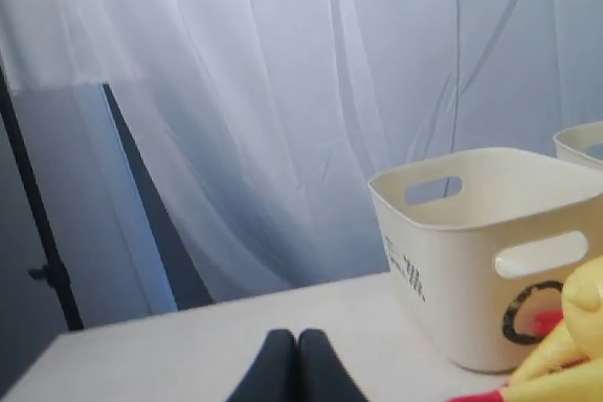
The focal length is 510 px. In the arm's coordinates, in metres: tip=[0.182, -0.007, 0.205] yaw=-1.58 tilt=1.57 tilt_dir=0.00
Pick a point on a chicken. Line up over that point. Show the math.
Chicken: pixel (593, 330)
Where the gripper would land: below the image
Gap right in the image ≈ 0.171 m
Gap up in the image ≈ 0.202 m
Image right, in the arm's axes = (cos(yaw), sin(yaw)) = (cos(-1.58), sin(-1.58)) = (-0.009, -1.000)
Image up, in the arm's axes = (-sin(yaw), cos(yaw)) = (1.000, -0.009)
Move = gap right · image right + gap up · image up = 0.171 · (-0.009, -1.000) + 0.202 · (1.000, -0.009) = (0.200, -0.173) m
New position = tip + move = (0.182, -0.007) + (0.200, -0.173) = (0.382, -0.180) m
Length of the move = √(0.200² + (-0.173)²) = 0.264 m
Already lined up (within 0.02 m)? 0.264 ≥ 0.02, so no
